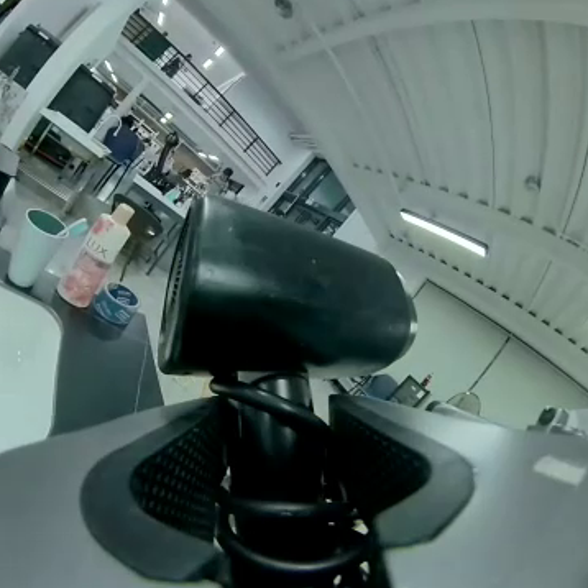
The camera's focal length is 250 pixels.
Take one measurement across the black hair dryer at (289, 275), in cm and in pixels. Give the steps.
Real size ≈ 6.5 cm
Edges: (286, 370), (291, 223)
Apparent size = √((291 − 286)² + (370 − 223)²) = 147 px
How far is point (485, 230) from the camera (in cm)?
233.5
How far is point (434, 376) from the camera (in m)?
3.398
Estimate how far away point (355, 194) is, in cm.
383.3
